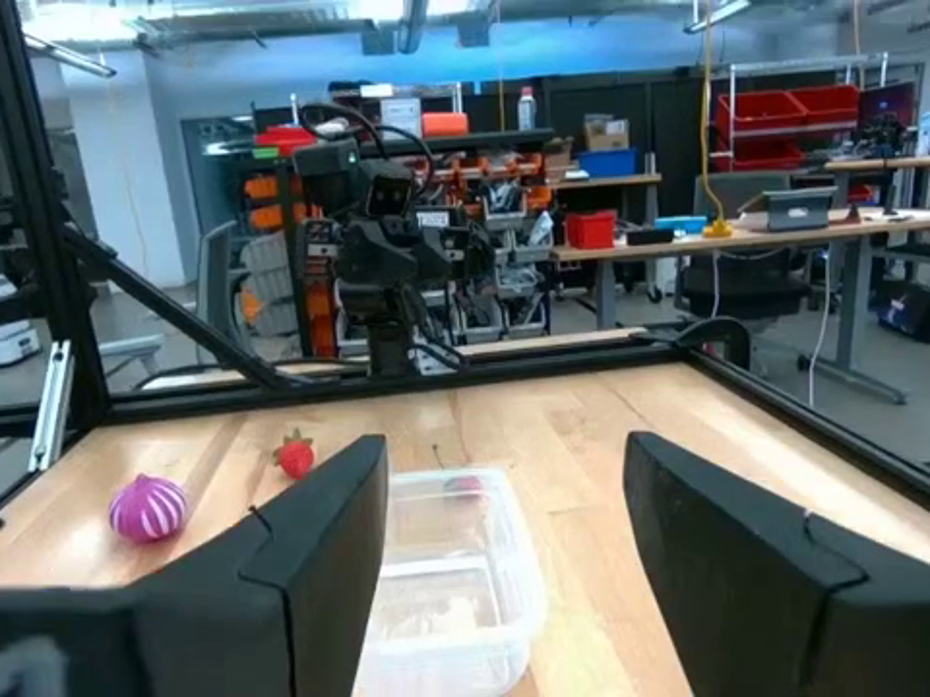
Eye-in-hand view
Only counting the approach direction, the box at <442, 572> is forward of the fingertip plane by 23.7cm.
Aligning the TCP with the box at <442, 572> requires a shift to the left.
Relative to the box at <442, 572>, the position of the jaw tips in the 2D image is higher.
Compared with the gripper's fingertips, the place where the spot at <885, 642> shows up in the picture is lower.
